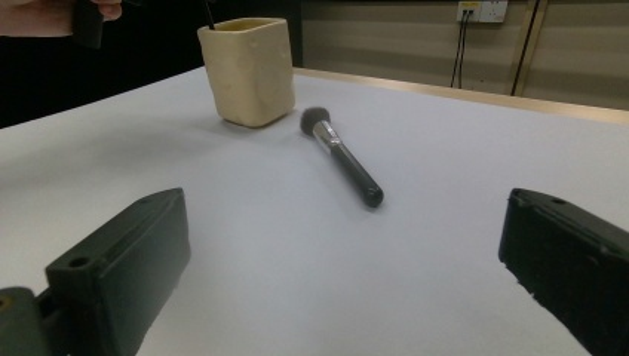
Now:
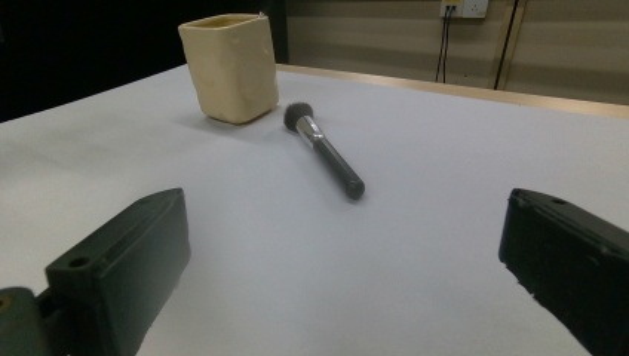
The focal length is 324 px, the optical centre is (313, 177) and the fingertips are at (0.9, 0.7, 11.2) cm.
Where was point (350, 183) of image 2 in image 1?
[368, 190]
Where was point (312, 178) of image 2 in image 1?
[329, 184]
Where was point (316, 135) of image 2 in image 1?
[334, 141]
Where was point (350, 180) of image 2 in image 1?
[369, 187]
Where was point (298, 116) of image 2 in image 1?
[315, 120]
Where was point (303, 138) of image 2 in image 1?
[319, 143]
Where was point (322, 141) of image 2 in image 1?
[340, 147]
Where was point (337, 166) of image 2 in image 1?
[355, 173]
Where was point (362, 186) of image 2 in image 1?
[381, 194]
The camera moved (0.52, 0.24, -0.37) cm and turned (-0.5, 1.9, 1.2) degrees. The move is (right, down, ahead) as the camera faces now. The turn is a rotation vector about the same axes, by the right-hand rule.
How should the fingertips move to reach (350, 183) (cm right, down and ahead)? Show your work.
Same point in image 1: (368, 190)
Lens distortion: small
Without the rotation = (368, 190) rotated by (0.5, -1.9, -1.2) degrees = (357, 186)
Shift in x = 357 − 350 = 7 px, too small to triangulate
Estimated depth ≈ 25.0 cm
Right of the camera = (x − centre x) × depth / focal length = (350 − 313) × 25.0 / 324 = 2.9 cm
Down from the camera = (y − centre y) × depth / focal length = (183 − 177) × 25.0 / 324 = 0.5 cm
Offset = (right, down, depth) − fingertips = (2.9, 0.5, 25.0) − (0.9, 0.7, 11.2) = (2.0, -0.2, 13.8) cm
Would the fingertips close on that exact spot? no
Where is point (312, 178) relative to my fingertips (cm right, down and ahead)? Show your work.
Same point in image 1: (329, 184)
Lens distortion: small
Without the rotation = (329, 184) rotated by (0.5, -1.9, -1.2) degrees = (318, 181)
Shift in x = 318 − 312 = 6 px, too small to triangulate
Estimated depth ≈ 28.2 cm
Right of the camera = (x − centre x) × depth / focal length = (312 − 313) × 28.2 / 324 = -0.1 cm
Down from the camera = (y − centre y) × depth / focal length = (178 − 177) × 28.2 / 324 = 0.1 cm
Offset = (right, down, depth) − fingertips = (-0.1, 0.1, 28.2) − (0.9, 0.7, 11.2) = (-1.0, -0.6, 17.0) cm
Would the fingertips close on that exact spot? no
